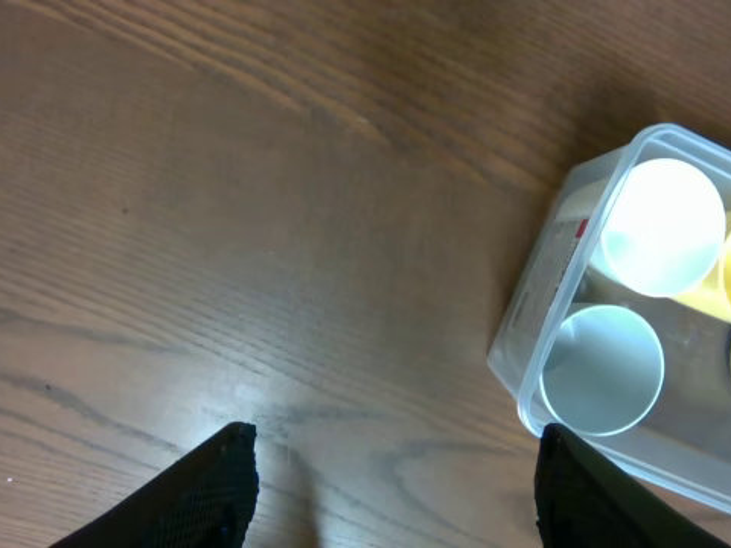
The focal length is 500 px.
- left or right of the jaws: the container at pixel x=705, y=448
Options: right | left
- right
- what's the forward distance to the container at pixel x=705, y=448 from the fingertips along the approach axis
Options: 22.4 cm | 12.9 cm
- 22.4 cm
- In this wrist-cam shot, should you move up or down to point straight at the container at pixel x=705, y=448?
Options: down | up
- down
